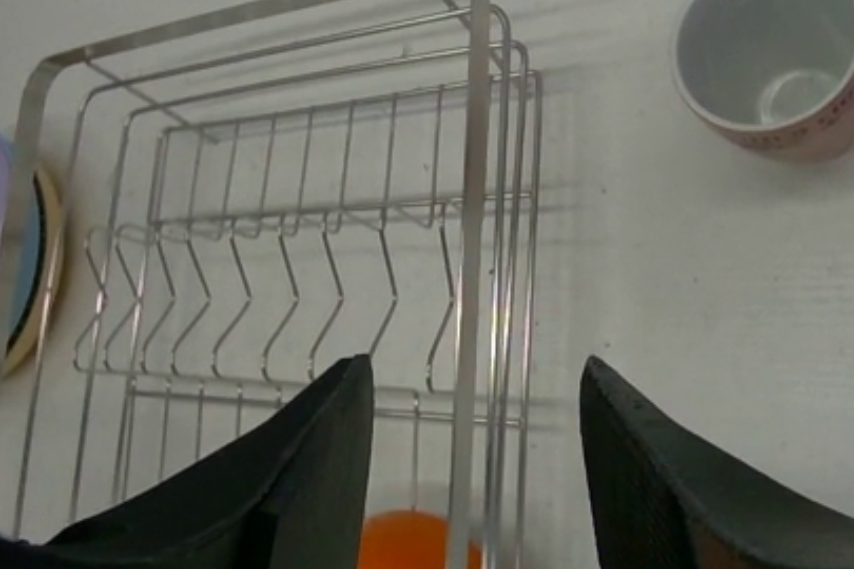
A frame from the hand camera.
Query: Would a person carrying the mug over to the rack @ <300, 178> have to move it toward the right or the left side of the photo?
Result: left
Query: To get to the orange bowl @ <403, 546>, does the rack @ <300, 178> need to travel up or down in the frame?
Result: down
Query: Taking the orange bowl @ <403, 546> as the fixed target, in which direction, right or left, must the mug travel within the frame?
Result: left
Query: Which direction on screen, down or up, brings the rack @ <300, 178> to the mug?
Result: up
